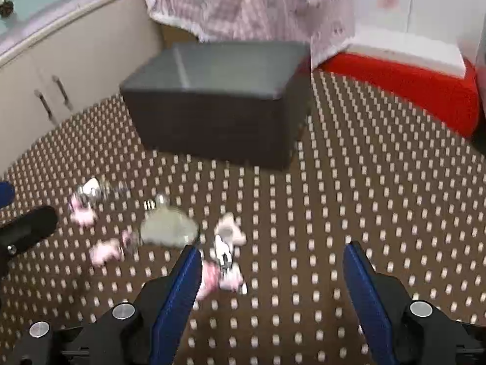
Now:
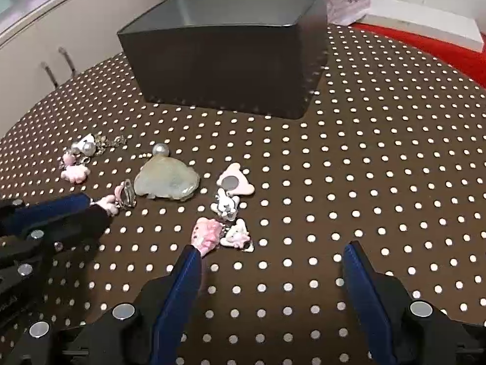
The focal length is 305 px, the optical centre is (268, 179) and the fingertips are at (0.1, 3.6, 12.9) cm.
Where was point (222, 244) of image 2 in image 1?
[221, 287]
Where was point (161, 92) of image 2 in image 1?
[159, 141]
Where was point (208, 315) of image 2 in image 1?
[211, 344]
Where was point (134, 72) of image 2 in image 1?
[132, 119]
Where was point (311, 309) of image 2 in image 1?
[298, 336]
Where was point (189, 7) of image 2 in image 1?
[186, 66]
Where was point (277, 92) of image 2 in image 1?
[264, 149]
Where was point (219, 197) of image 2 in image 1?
[216, 244]
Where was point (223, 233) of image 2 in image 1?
[221, 276]
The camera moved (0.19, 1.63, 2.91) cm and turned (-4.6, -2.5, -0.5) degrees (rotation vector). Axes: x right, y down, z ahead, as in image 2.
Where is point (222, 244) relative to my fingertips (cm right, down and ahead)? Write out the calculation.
Same point in image 1: (221, 287)
Lens distortion: too large to triangulate
Estimated depth ≈ 14.9 cm
Right of the camera = (x - centre x) * depth / focal length = (222 - 268) * 14.9 / 305 = -2.2 cm
Down from the camera = (y - centre y) * depth / focal length = (244 - 179) * 14.9 / 305 = 3.2 cm
Offset = (right, down, depth) - fingertips = (-2.2, 3.2, 14.9) - (0.1, 3.6, 12.9) = (-2.3, -0.4, 2.0) cm
Would the fingertips close on that exact spot? no
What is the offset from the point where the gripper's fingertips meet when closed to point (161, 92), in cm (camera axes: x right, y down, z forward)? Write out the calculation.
Same point in image 1: (159, 141)
Lens distortion: too large to triangulate
Estimated depth ≈ 23.0 cm
Right of the camera ≈ -8.8 cm
Down from the camera ≈ -7.1 cm
Offset = (right, down, depth) - fingertips = (-8.8, -7.1, 23.0) - (0.1, 3.6, 12.9) = (-8.9, -10.7, 10.1) cm
Would the fingertips close on that exact spot? no
